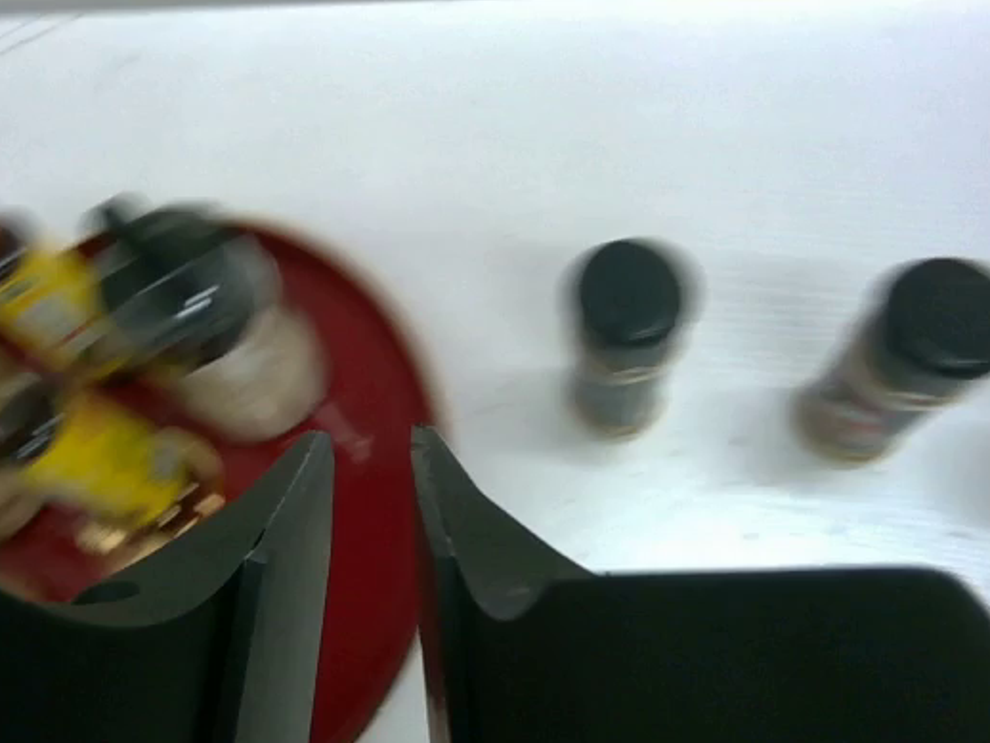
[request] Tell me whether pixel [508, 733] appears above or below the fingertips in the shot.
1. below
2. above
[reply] 1
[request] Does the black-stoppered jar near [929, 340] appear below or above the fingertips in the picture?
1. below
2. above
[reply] 2
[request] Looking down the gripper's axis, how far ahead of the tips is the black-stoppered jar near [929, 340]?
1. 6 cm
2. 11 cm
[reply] 1
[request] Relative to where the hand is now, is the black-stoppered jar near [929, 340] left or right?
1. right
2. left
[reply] 1
